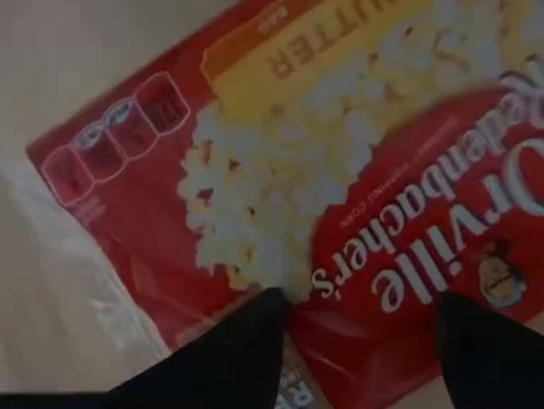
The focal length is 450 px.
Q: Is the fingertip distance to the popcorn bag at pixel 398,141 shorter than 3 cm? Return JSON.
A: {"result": false}
